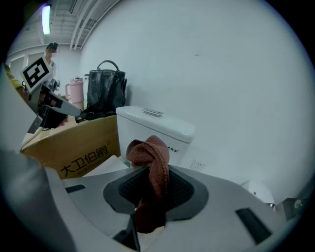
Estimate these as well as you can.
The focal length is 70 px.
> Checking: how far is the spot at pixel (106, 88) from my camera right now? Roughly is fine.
Approx. 37 cm.
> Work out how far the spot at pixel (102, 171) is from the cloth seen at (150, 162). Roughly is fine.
Approx. 40 cm.
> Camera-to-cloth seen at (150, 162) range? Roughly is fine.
Approx. 10 cm.
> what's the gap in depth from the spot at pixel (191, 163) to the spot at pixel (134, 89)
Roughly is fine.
Approx. 8 cm.
